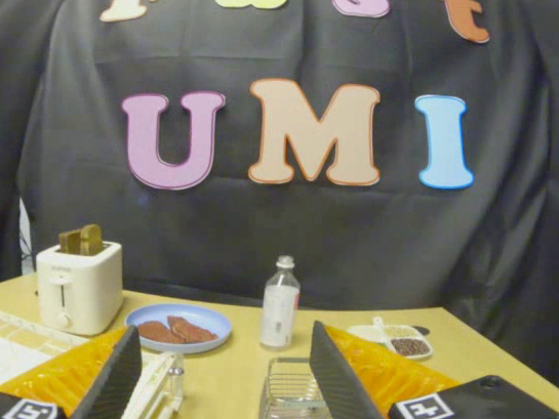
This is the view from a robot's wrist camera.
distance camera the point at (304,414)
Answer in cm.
It's about 29.7cm away.
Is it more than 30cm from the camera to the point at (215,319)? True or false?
true
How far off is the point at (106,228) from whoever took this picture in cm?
Depth: 91.7cm.
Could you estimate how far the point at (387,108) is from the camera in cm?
Looks like 92.0cm.
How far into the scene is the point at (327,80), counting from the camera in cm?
Roughly 91.4cm from the viewpoint.
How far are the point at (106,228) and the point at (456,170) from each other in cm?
Best guess: 108.9cm.
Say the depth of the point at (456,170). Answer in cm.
Its depth is about 92.6cm.
